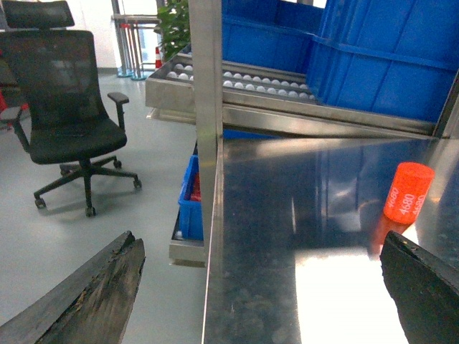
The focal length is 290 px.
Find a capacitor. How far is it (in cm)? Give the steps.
Position in the image: (409, 192)
Opposite edges: (398, 223), (418, 163)
Size in the image = sqrt((418 - 398)**2 + (223 - 163)**2) = 63 px
True size ~ 9.3 cm
Depth = focal length * true size / size in the image = 290 * 9.3 / 63 = 42.8 cm
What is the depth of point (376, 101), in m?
0.79
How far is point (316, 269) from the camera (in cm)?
35.4
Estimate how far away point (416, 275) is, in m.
0.08
